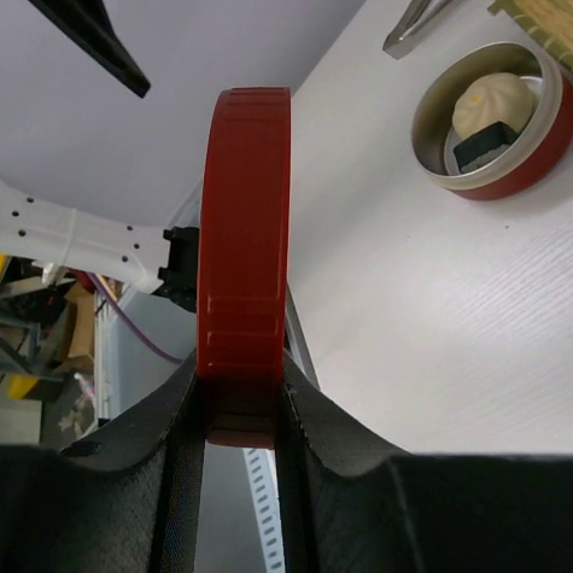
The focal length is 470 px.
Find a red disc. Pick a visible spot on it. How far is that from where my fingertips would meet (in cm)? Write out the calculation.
Where the fingertips would meet: pixel (240, 351), depth: about 14.9 cm
Red disc: pixel (245, 204), depth: about 10.6 cm
Forward = object depth - fingertip depth = 10.6 - 14.9 = -4.3 cm
Right of the fingertips: about 0.2 cm
Down from the fingertips: about -3.9 cm
Distance = sqrt(forward^2 + right^2 + down^2) = sqrt((-4.3)^2 + 0.2^2 + (-3.9)^2) = 5.8 cm
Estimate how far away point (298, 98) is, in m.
0.670
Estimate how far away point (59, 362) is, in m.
3.091
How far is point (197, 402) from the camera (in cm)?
10.9
